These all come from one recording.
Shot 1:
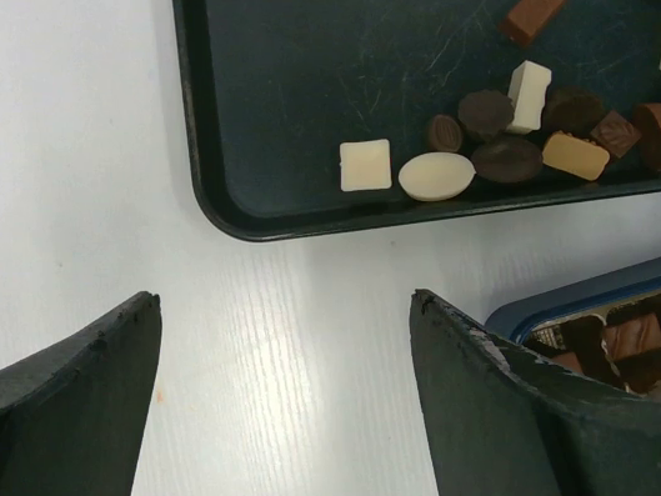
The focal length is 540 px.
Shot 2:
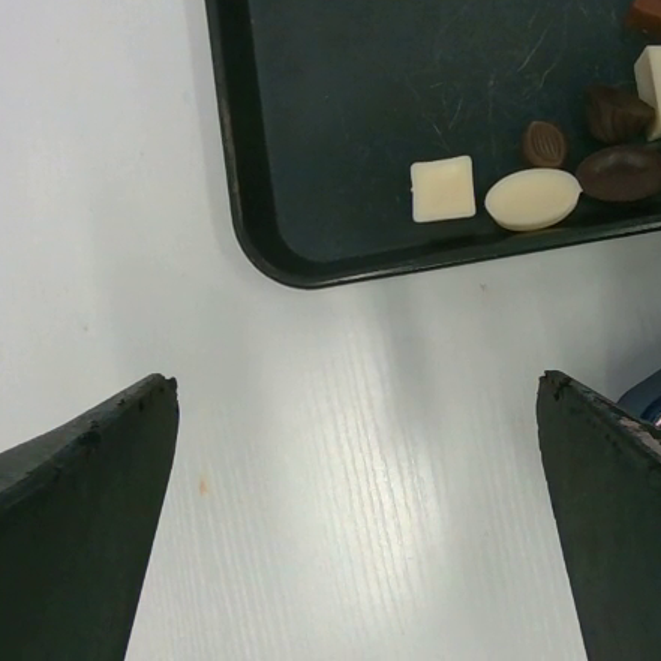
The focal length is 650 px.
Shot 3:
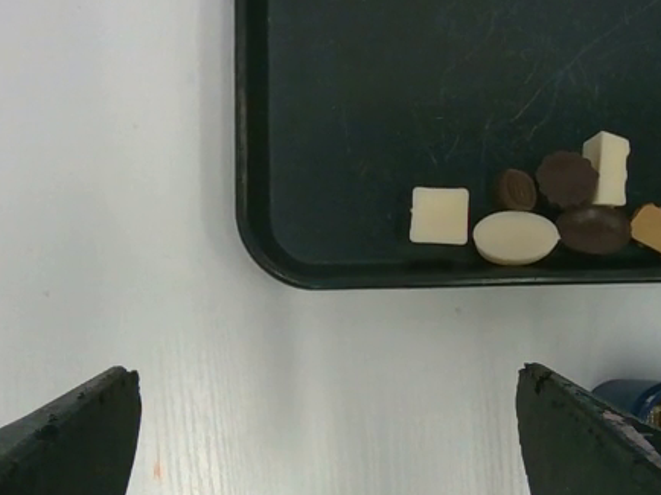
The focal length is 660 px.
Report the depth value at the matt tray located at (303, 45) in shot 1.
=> The depth is 12.7 inches.
